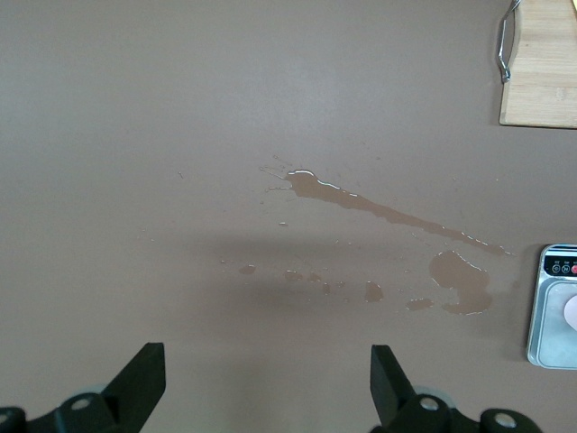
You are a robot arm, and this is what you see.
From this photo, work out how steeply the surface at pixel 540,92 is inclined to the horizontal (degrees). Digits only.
2
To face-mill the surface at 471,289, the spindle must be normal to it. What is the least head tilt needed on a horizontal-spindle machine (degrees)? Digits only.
90
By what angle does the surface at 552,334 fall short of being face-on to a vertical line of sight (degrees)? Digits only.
2
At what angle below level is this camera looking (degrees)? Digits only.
81
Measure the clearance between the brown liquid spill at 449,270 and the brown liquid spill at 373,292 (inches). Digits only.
3
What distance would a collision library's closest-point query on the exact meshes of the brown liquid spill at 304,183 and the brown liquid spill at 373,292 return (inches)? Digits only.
4
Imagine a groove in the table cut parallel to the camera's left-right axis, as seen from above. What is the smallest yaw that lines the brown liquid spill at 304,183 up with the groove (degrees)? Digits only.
18
